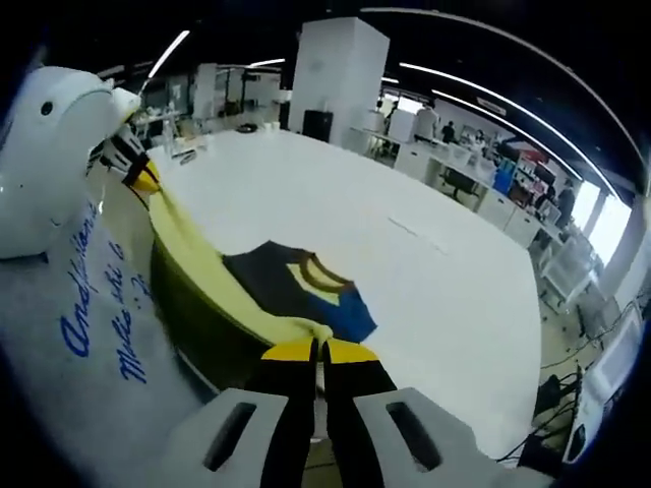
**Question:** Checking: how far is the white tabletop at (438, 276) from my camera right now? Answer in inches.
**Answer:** 21.6

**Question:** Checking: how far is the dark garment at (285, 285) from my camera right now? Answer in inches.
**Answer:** 17.7

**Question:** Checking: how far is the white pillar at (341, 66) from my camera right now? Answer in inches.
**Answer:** 87.0

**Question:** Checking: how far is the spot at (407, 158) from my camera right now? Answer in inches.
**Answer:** 90.0

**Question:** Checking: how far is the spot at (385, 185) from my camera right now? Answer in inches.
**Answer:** 39.3

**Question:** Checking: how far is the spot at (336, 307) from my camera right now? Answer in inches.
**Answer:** 16.7

